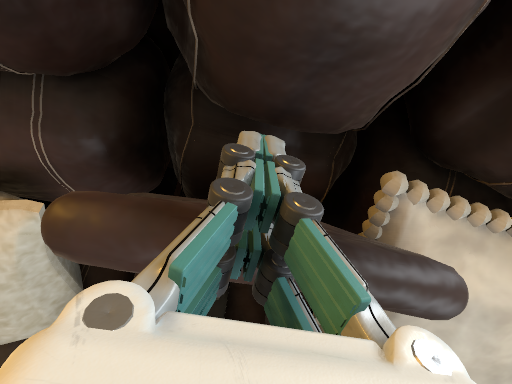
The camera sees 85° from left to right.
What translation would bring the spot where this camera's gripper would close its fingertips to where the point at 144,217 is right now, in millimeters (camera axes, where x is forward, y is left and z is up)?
(9, 62, -18)

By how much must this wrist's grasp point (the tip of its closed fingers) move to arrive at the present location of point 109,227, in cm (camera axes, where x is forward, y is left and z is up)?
(0.3, 7.8, -2.2)

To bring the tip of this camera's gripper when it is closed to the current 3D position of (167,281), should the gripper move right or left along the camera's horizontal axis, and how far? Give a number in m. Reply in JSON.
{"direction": "left", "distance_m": 0.018}

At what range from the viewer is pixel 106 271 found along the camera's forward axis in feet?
1.61

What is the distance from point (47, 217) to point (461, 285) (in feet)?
0.84

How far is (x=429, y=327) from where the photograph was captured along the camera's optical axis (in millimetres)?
327

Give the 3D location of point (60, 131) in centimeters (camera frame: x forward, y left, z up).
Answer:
(31.0, 21.8, 6.7)

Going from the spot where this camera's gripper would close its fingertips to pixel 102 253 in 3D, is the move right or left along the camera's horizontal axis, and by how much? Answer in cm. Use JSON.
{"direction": "left", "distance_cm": 8.3}

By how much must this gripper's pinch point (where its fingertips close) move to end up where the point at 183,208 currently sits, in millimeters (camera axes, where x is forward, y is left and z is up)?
(22, 43, -13)

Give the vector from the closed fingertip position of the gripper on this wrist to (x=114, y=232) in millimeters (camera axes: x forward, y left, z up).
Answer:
(3, 76, -25)

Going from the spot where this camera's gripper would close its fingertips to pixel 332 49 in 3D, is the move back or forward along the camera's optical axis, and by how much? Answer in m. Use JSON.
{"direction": "forward", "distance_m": 0.035}

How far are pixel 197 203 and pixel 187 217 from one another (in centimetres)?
2.9

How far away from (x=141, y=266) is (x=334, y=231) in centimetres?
14.7

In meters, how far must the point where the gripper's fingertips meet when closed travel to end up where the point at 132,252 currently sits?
0.08

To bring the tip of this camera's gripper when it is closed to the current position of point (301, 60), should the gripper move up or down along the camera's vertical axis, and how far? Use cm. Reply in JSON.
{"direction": "up", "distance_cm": 9.0}

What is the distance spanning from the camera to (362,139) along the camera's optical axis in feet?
1.40

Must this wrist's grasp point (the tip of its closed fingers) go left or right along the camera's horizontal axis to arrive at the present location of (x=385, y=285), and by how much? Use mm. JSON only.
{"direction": "right", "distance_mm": 84}

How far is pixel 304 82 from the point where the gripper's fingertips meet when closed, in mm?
113

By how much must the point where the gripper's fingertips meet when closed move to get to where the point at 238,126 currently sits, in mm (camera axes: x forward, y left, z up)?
(186, 19, 76)

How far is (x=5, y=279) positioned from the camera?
0.34 m
